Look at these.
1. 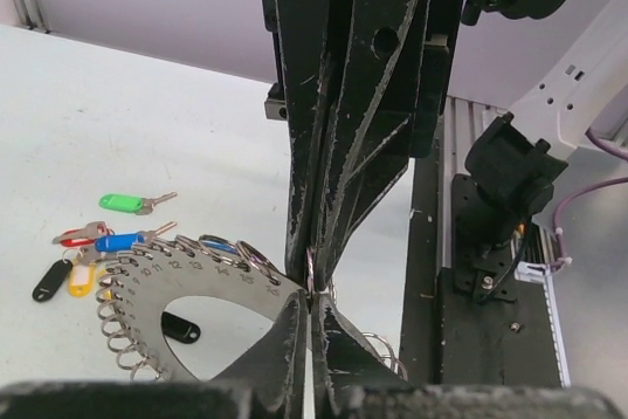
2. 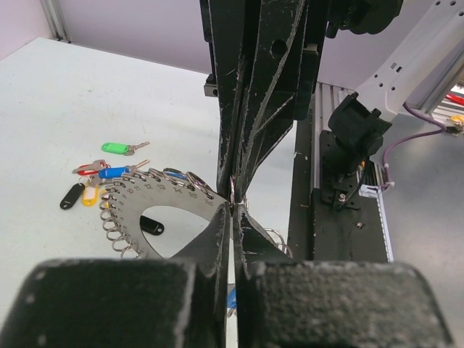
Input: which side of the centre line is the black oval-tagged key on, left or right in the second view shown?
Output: left
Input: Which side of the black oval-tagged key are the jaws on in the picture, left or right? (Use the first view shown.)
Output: right
